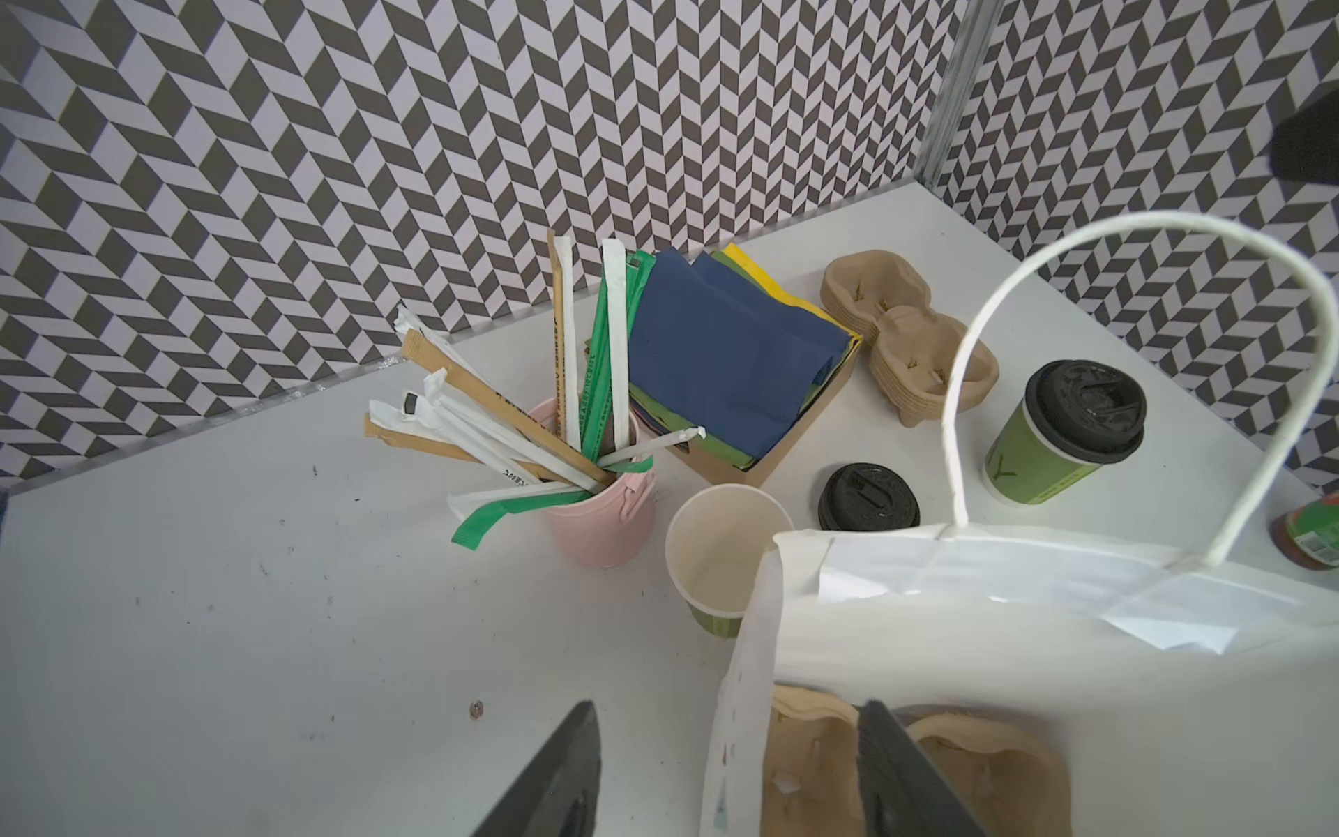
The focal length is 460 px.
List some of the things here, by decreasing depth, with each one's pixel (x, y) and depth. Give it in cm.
- brown cardboard cup holder: [878, 294]; 56.5 cm
- blue napkin: [828, 340]; 47.7 cm
- cardboard box: [716, 471]; 44.6 cm
- blue napkin: [717, 361]; 44.4 cm
- black plastic lid: [858, 496]; 42.4 cm
- black plastic lid: [1094, 412]; 37.4 cm
- green paper cup: [1072, 419]; 37.1 cm
- pink bucket: [607, 529]; 36.7 cm

